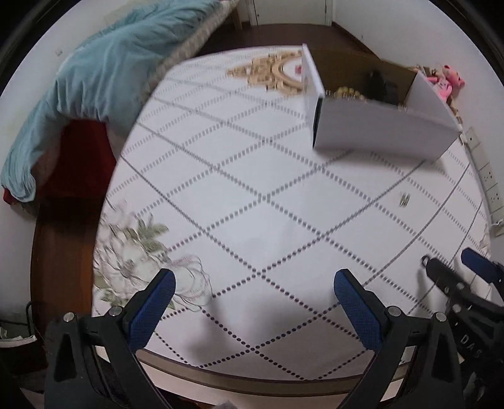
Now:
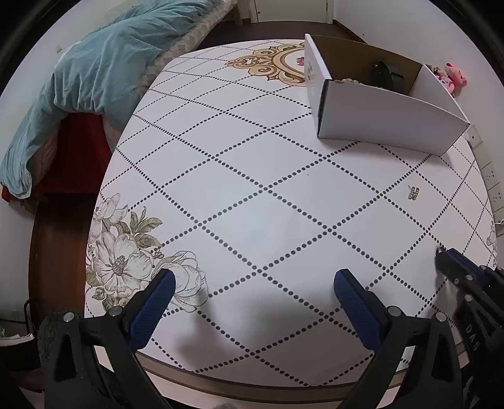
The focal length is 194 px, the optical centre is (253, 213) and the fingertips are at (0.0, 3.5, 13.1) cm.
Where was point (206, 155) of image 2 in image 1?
[208, 165]
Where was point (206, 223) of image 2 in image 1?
[209, 230]
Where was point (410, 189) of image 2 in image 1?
[401, 195]
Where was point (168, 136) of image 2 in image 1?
[171, 145]
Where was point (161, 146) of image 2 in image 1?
[165, 155]
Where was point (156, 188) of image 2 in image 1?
[161, 196]
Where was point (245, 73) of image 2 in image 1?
[244, 82]
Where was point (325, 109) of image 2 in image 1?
[319, 123]
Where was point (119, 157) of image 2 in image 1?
[124, 165]
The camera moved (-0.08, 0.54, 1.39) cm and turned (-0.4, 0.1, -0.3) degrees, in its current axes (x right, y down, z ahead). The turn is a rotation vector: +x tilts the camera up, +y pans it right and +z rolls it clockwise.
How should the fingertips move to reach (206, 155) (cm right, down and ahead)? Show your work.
Match in image 1: (208, 165)
Lens distortion: small
With the camera's turn undone = (208, 165) rotated by (0.4, -0.1, 0.3) degrees = (208, 163)
Shift in y = 163 − 155 = 8 px, too small to triangulate
Depth by eye ≈ 18.4 cm
Right of the camera ≈ -4.7 cm
Down from the camera ≈ -5.8 cm
From the fingertips = (right, down, depth) − fingertips = (-4.7, -5.8, 18.4) − (0.0, 3.5, 13.1) = (-4.7, -9.3, 5.3) cm
Between the fingers? no
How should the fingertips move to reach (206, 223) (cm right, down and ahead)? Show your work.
Match in image 1: (209, 230)
Lens distortion: small
With the camera's turn undone = (209, 230) rotated by (0.4, -0.1, 0.3) degrees = (209, 228)
Shift in y = 228 − 223 = 5 px, too small to triangulate
Depth by eye ≈ 16.0 cm
Right of the camera = (x − centre x) × depth ÷ focal length = (206 − 253) × 16.0 ÷ 194 = -3.9 cm
Down from the camera = (y − centre y) × depth ÷ focal length = (223 − 213) × 16.0 ÷ 194 = 0.8 cm
From the fingertips = (right, down, depth) − fingertips = (-3.9, 0.8, 16.0) − (0.0, 3.5, 13.1) = (-3.9, -2.7, 2.9) cm
Between the fingers? no
